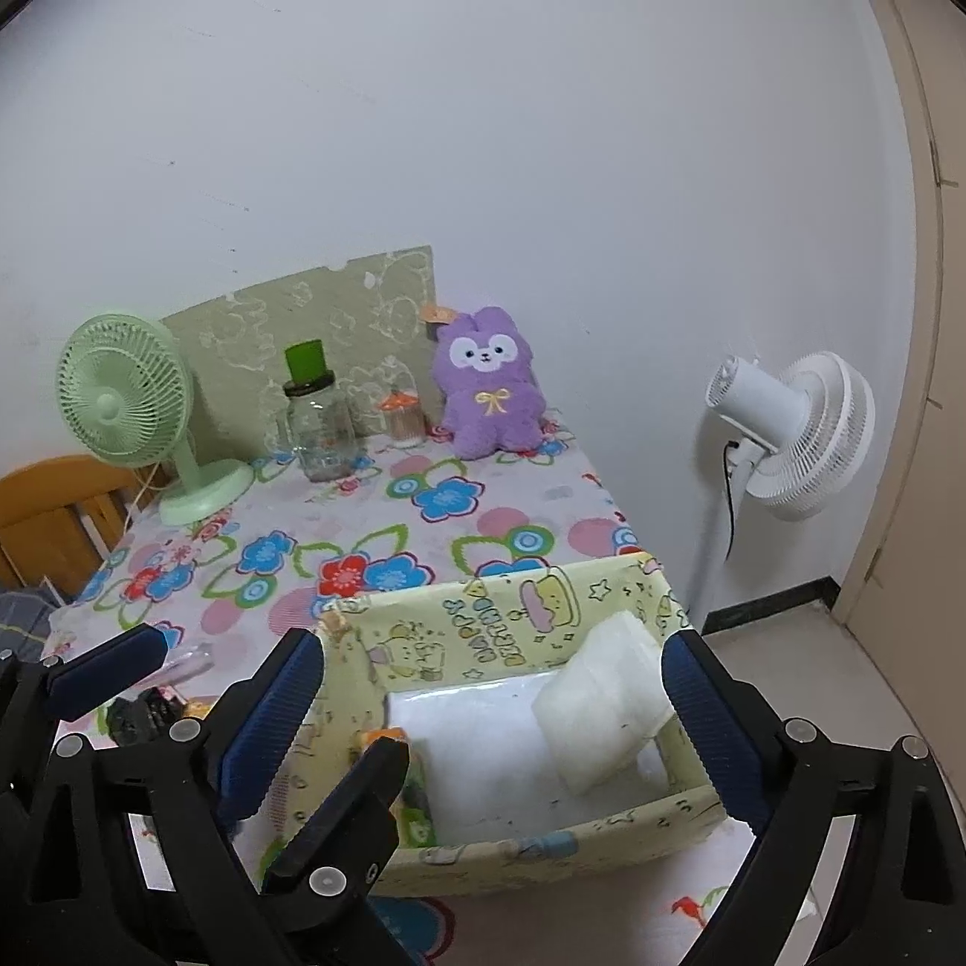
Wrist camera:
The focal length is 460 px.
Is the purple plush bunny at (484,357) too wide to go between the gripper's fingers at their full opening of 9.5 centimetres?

yes

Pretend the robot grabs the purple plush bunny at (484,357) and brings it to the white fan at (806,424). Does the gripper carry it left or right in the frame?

right

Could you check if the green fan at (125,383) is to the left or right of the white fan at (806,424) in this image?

left

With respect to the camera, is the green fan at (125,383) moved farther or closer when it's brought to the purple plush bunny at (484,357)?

farther

